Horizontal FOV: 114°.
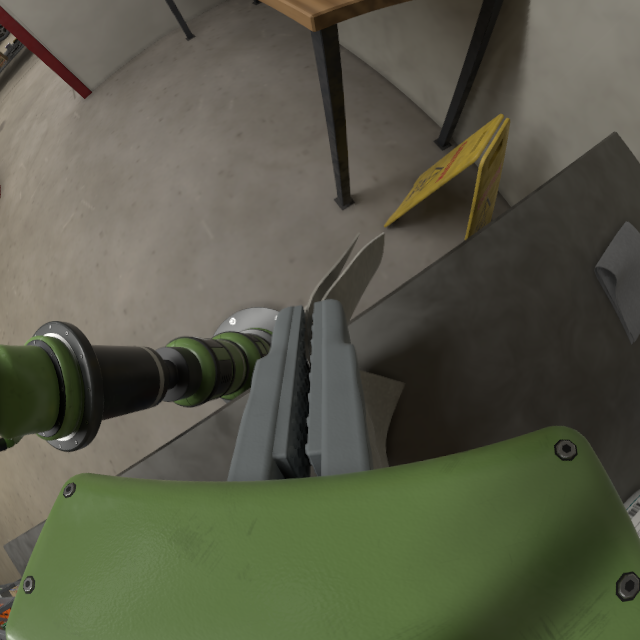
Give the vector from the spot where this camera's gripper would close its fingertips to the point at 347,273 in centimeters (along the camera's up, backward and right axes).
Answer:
(1.6, -0.8, 1.5)

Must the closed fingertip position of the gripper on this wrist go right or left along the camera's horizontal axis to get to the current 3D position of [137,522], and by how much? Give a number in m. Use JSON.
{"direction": "left", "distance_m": 0.029}

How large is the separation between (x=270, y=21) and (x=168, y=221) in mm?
1520

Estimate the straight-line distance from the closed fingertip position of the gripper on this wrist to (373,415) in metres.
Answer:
0.207

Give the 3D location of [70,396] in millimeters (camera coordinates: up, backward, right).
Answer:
(-85, -273, -277)

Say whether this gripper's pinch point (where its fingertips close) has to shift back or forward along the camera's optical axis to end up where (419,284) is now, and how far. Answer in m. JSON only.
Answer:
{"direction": "forward", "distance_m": 0.196}

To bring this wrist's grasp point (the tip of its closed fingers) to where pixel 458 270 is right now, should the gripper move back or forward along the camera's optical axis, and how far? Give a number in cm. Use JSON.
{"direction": "forward", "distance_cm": 19.2}

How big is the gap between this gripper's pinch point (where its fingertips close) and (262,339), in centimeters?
95.1

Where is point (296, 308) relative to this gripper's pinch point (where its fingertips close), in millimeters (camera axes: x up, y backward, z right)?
(-2, 23, -7)

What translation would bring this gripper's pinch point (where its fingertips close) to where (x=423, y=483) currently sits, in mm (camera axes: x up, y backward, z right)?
(-30, 106, 17)

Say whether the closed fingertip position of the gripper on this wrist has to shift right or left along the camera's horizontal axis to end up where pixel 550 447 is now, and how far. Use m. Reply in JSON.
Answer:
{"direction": "right", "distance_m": 0.038}

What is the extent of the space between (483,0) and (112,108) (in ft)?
7.104

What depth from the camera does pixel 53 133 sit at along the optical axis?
157.6 centimetres

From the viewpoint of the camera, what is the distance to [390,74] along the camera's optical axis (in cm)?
122.6

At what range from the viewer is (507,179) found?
107.2 centimetres

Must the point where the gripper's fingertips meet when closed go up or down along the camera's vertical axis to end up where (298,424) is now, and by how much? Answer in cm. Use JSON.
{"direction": "down", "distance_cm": 3.5}

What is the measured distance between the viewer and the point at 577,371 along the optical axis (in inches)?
12.17

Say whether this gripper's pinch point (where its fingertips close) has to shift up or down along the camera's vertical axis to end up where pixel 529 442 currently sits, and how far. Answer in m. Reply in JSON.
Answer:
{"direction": "down", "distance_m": 0.026}

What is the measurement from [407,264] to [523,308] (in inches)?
35.52

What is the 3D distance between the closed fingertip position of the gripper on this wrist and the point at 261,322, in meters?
1.074
